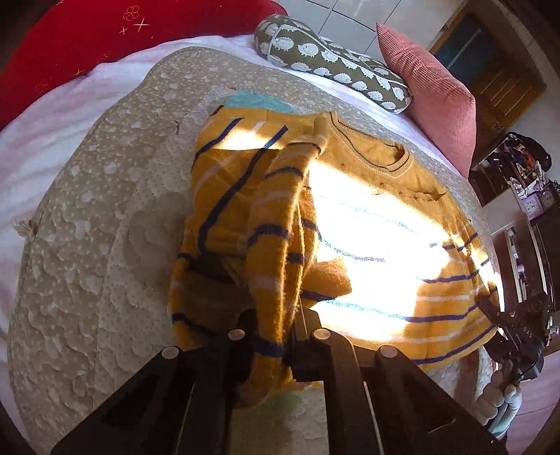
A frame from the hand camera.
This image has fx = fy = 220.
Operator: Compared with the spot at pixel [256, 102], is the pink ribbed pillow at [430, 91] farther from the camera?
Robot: yes
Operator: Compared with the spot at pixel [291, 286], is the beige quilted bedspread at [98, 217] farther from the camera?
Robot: yes
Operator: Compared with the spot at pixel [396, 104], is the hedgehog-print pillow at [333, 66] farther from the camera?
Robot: no
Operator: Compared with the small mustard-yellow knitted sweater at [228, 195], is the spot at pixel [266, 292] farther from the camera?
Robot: no
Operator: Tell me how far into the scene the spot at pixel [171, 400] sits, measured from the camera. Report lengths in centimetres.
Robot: 4.7 cm
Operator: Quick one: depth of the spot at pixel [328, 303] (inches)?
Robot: 6.2 in
